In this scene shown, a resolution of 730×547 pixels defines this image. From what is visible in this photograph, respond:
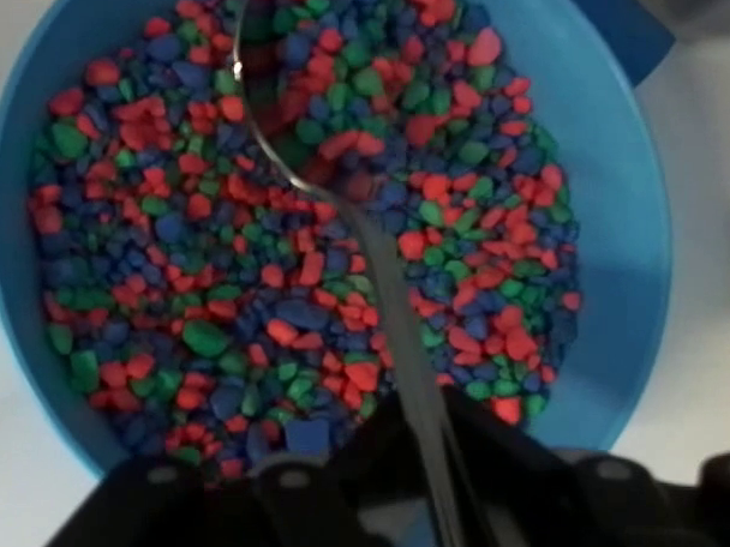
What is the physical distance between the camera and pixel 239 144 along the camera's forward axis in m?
0.237

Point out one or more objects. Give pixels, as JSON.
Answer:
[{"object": "metal spoon", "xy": [400, 318]}]

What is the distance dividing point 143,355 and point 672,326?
7.44 inches

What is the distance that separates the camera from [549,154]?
0.267 metres

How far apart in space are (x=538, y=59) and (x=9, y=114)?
14.6 centimetres

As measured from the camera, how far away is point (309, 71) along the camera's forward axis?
9.55 inches

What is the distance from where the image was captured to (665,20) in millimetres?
333

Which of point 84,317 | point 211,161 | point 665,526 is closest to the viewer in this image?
point 665,526

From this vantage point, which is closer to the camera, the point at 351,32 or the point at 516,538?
the point at 516,538

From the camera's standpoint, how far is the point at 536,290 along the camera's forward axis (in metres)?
0.254

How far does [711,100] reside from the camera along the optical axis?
33.7cm

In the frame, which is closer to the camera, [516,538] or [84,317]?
[516,538]

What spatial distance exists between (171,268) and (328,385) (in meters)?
0.053

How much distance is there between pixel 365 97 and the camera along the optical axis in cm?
24.7

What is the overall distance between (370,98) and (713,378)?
162 mm

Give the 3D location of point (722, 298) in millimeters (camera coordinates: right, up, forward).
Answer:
(124, -9, 325)

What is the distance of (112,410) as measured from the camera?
213 millimetres

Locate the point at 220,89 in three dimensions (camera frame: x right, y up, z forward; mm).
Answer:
(-39, 49, 236)
